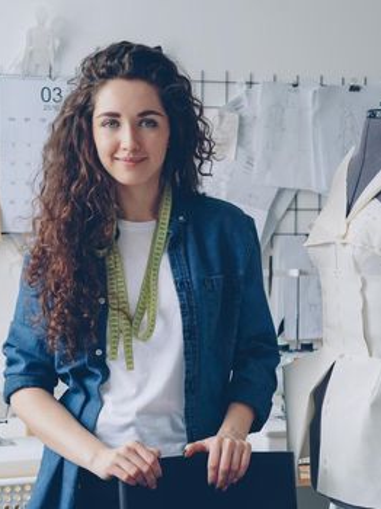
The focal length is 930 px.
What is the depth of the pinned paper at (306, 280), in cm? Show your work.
Endpoints: (295, 234), (294, 342)
True size ≈ 30.2 cm
Size in pixels = √((295 - 294)² + (342 - 234)²) = 108 px
Depth = focal length × true size / size in pixels = 930 × 30.2 / 108 = 260.1 cm
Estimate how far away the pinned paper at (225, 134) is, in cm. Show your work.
Endpoints: (227, 109), (222, 160)
True size ≈ 14.0 cm
Size in pixels = √((227 - 222)² + (160 - 109)²) = 51 px
Depth = focal length × true size / size in pixels = 930 × 14.0 / 51 = 255.3 cm
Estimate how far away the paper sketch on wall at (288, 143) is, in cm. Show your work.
Endpoints: (282, 83), (287, 188)
True size ≈ 29.2 cm
Size in pixels = √((287 - 282)² + (188 - 83)²) = 105 px
Depth = focal length × true size / size in pixels = 930 × 29.2 / 105 = 258.6 cm
